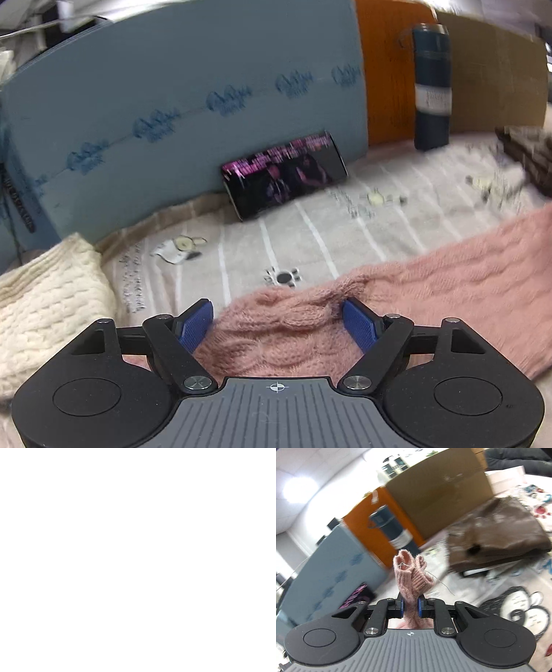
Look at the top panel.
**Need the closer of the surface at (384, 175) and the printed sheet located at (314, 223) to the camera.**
The printed sheet located at (314, 223).

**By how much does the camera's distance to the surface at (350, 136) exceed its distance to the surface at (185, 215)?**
Approx. 7.1 centimetres.

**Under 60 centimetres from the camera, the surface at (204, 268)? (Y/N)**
Y.

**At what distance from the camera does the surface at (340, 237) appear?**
Approx. 25.2 centimetres.

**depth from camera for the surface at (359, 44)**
Approx. 32.2 centimetres.

